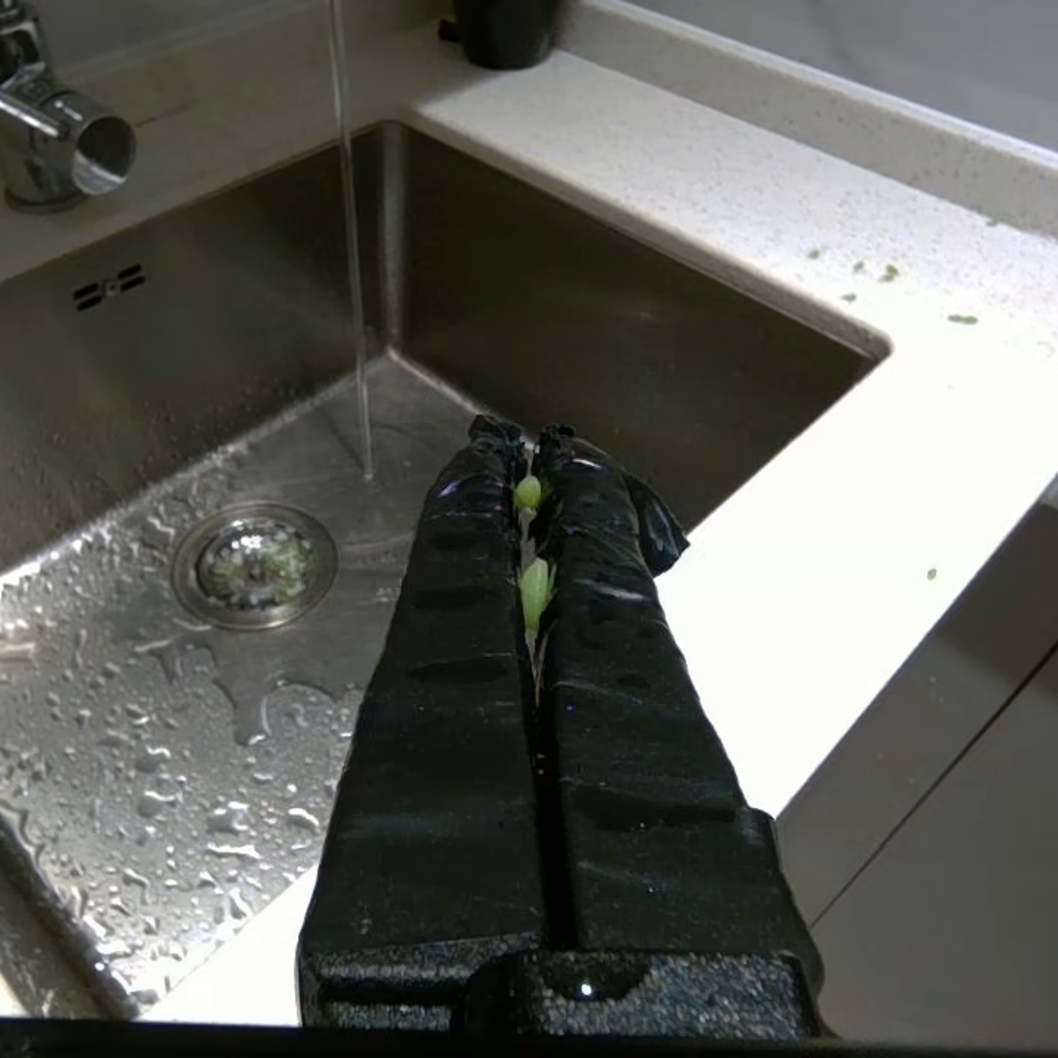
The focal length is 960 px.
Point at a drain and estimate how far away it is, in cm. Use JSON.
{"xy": [256, 560], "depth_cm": 69.8}
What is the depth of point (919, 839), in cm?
72.0
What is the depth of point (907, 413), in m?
0.47
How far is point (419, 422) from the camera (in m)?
0.79
